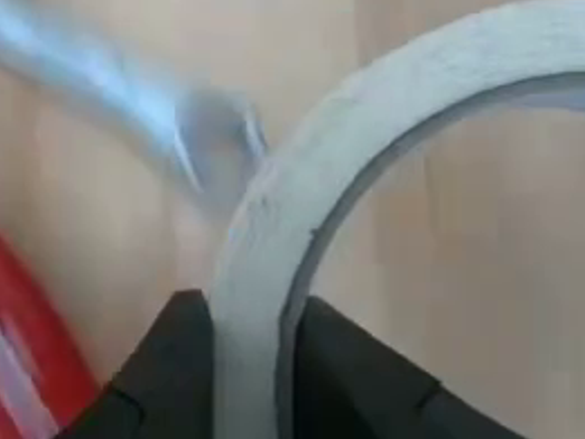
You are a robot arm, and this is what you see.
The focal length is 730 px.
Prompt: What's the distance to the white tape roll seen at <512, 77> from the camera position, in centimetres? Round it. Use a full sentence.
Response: The white tape roll seen at <512, 77> lies at roughly 10 cm from the camera.

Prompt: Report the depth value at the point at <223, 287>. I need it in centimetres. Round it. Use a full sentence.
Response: Along the camera's viewing axis, the point at <223, 287> is 9 cm out.

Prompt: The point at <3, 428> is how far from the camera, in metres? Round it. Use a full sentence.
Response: The range from the camera to the point at <3, 428> is 0.12 m.

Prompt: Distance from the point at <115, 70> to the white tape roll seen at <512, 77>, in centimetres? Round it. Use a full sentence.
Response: Going straight from the white tape roll seen at <512, 77> to the point at <115, 70> covers 8 cm.

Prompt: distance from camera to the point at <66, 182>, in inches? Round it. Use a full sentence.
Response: The point at <66, 182> is at a depth of 6 in.

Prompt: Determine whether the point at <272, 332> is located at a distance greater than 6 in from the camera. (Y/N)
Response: N

